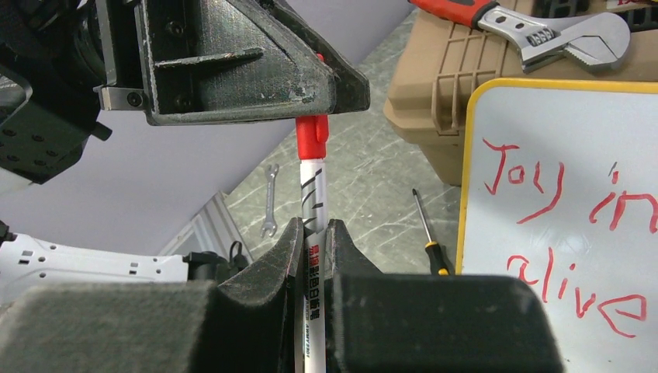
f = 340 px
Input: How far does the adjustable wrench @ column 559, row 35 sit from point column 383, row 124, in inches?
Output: approximately 14.8 inches
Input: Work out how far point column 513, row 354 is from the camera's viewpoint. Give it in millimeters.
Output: approximately 30 millimeters
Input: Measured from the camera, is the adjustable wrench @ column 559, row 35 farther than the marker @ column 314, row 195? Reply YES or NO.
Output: YES
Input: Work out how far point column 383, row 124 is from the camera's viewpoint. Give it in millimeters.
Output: approximately 628 millimeters
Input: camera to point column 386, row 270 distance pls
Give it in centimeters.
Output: approximately 48.7 centimeters
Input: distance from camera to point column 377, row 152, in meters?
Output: approximately 0.603 meters
